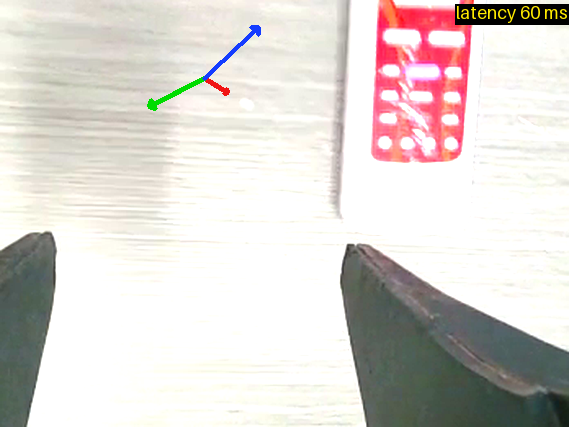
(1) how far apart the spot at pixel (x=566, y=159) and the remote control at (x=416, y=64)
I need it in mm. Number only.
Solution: 96
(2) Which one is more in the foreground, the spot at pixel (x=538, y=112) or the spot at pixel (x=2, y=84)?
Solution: spot at pixel (x=2, y=84)
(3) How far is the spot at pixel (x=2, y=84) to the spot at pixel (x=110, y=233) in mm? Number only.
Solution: 74
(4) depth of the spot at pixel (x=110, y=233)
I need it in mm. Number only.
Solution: 261
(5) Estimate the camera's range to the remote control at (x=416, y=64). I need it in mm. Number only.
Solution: 262
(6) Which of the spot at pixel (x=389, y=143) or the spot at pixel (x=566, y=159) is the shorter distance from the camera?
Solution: spot at pixel (x=389, y=143)
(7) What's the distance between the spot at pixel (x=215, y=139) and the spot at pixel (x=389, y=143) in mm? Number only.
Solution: 71
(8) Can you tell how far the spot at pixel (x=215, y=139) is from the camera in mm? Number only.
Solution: 264
